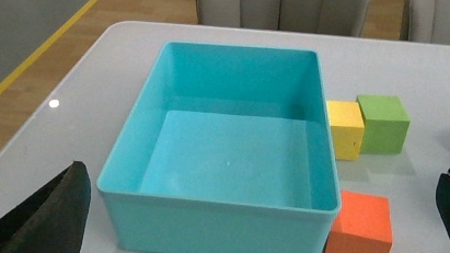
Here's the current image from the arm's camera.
[INFO] gap fingertips the orange cube (centimetres): 39.3
